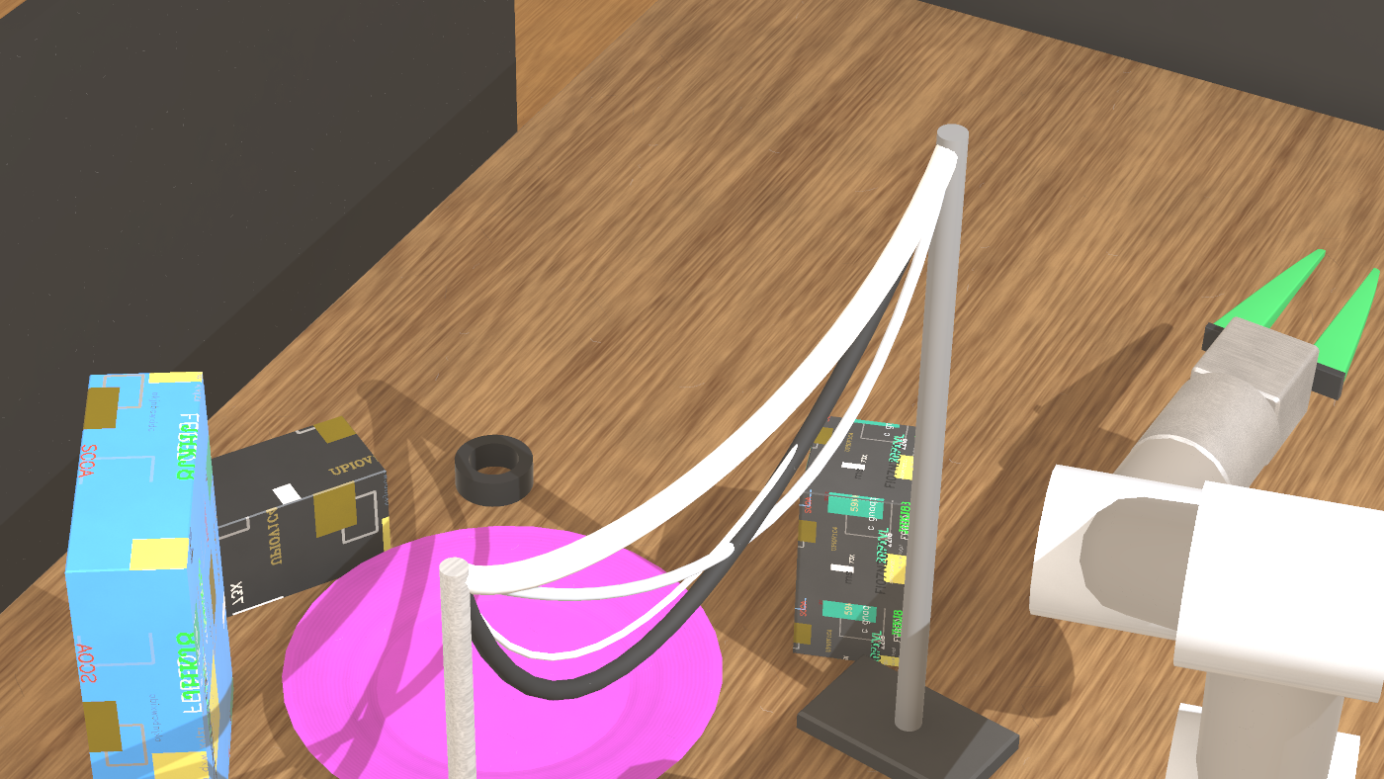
range the box near (855, 544) to the plate near (393, 669)	29 centimetres.
depth reading for the plate near (393, 669)	193 centimetres.
camera-to-box near (855, 544) distance	189 centimetres.
foreground pick, point (453, 179) vs point (1220, 649)	Point (1220, 649).
